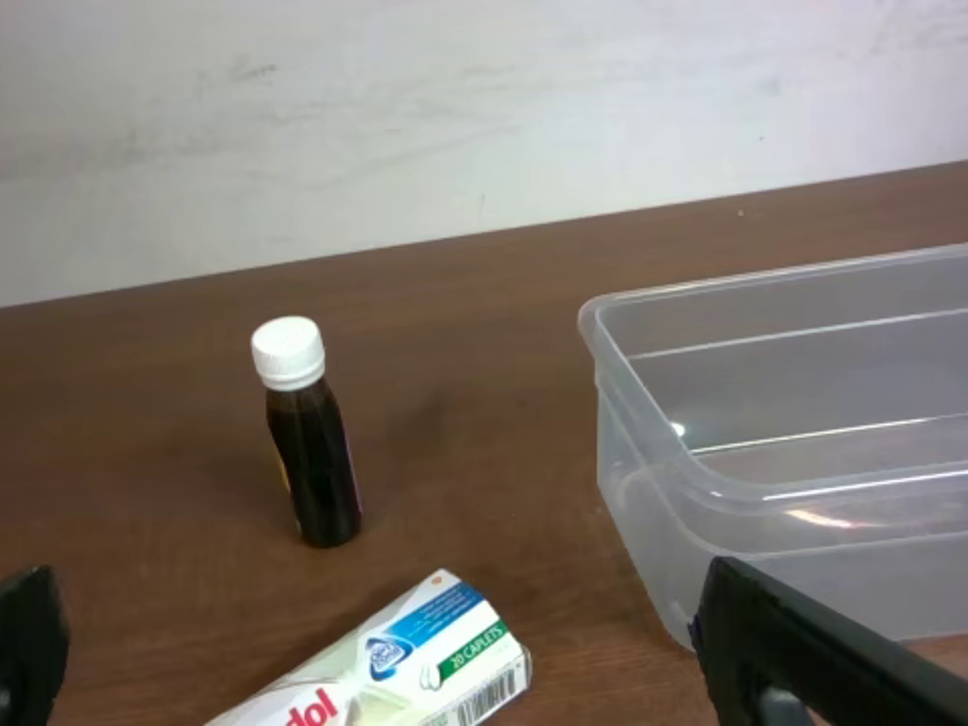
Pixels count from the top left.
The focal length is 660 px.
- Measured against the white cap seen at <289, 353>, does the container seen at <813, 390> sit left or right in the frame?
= right
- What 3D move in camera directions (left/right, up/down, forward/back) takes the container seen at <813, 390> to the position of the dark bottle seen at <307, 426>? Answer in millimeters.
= 249 to the left, then 14 down, then 38 back
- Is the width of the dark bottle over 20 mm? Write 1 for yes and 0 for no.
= 1
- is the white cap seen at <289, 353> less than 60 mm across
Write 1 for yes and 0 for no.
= 1
